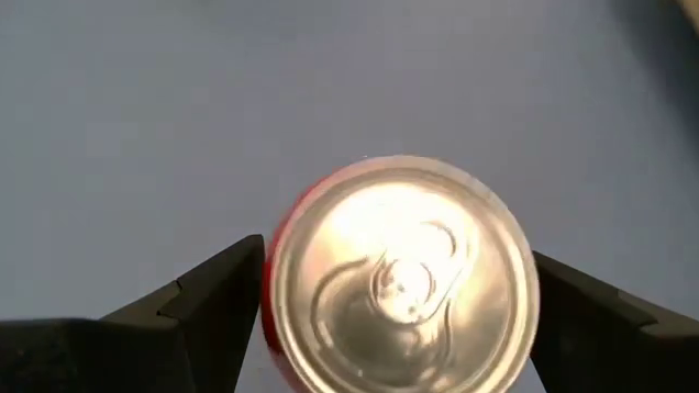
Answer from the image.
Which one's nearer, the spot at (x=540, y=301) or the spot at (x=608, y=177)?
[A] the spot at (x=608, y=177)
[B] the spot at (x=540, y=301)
[B]
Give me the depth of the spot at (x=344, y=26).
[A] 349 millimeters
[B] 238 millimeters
[B]
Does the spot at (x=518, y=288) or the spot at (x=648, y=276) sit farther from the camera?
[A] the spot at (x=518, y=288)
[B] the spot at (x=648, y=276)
[B]
